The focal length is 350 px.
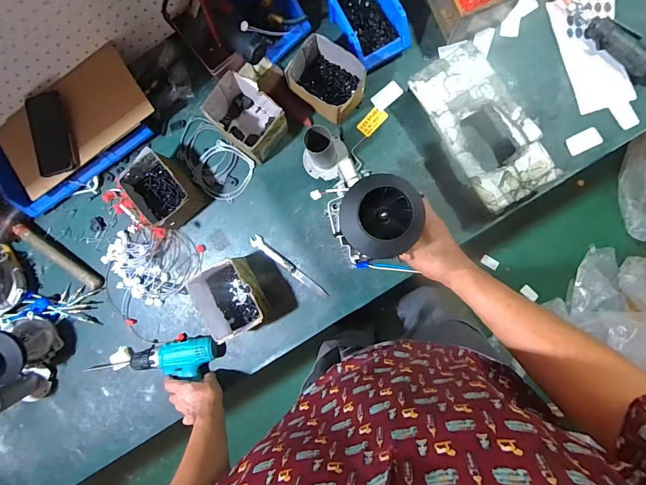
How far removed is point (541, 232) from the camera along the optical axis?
4.718 feet

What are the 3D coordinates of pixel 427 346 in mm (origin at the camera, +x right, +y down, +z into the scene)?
(135, 136, 471)

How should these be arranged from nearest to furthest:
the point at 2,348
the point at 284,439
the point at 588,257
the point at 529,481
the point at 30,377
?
the point at 529,481
the point at 284,439
the point at 2,348
the point at 30,377
the point at 588,257

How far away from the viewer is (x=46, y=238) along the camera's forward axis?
2.552 feet

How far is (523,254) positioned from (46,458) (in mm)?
1630

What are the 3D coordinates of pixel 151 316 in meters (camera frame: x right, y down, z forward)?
(-0.384, 0.164, 0.778)

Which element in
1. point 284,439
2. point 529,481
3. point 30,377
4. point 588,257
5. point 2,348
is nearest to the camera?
point 529,481

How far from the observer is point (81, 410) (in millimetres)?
777

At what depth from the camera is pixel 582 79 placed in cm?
74.2

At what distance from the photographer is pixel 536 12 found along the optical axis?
29.24 inches

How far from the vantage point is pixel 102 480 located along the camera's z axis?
139.9 cm

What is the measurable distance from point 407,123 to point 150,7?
1.947 feet

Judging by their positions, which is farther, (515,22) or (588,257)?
(588,257)

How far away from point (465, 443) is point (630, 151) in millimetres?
1609

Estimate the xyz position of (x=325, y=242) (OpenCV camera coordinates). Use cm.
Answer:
(0.4, 0.0, 76.6)

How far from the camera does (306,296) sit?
769 millimetres

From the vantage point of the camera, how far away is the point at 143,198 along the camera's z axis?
0.745 m

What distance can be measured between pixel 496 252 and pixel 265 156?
3.526 ft

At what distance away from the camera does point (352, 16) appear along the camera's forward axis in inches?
29.58

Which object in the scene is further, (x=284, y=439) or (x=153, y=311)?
(x=153, y=311)

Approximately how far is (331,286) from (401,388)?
0.426m

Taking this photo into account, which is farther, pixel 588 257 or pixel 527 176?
pixel 588 257

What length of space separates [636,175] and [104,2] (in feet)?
5.765
